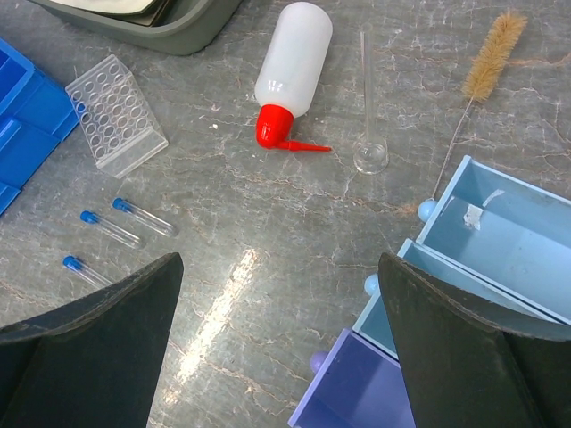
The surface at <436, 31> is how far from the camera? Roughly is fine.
36 cm
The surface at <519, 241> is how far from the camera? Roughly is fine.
29 cm
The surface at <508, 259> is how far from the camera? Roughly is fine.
29 cm
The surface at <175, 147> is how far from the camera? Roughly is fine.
41 cm
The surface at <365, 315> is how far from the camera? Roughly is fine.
23 cm
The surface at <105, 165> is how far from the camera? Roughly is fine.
39 cm
